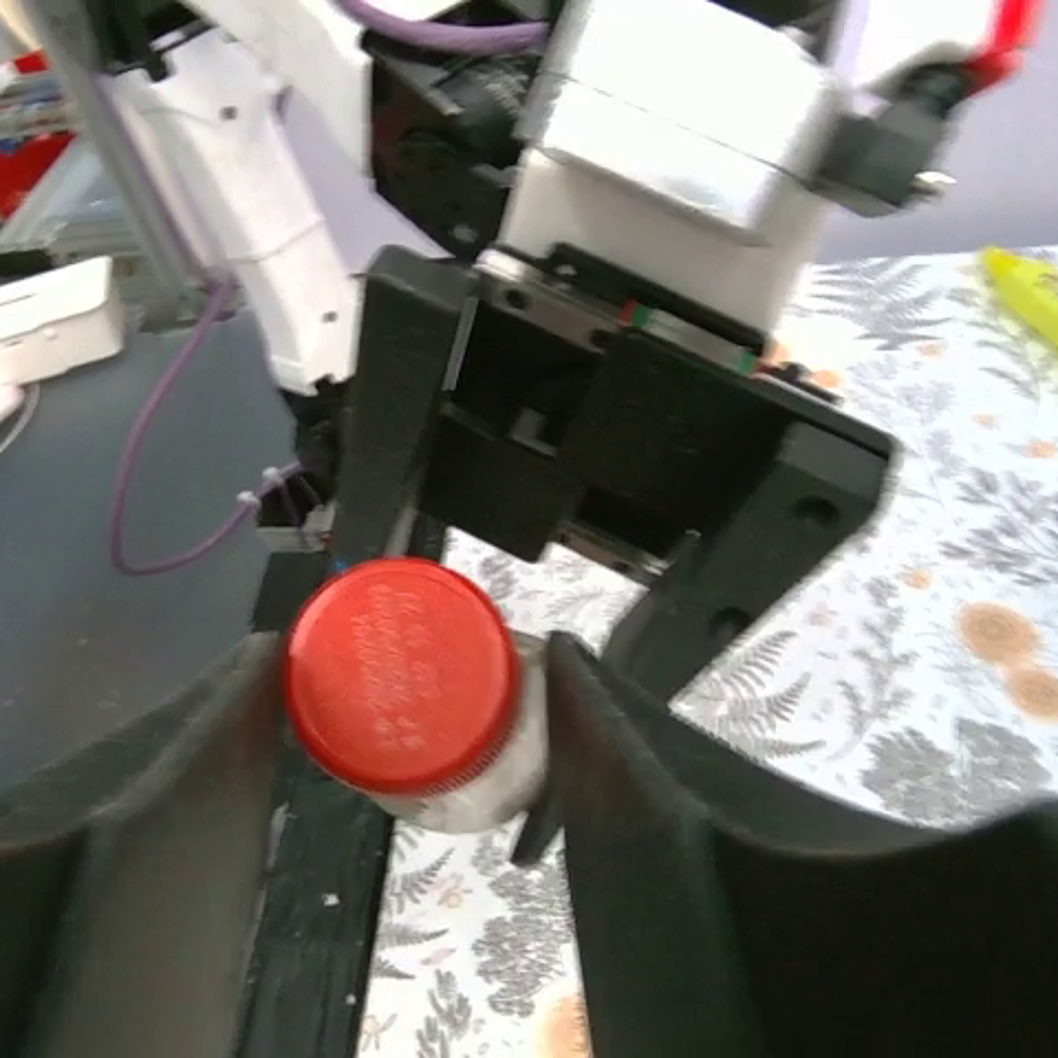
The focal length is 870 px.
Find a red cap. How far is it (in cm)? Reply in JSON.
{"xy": [404, 660], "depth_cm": 14.2}
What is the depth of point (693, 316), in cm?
17.4
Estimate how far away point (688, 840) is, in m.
0.07
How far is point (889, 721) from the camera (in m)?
0.47
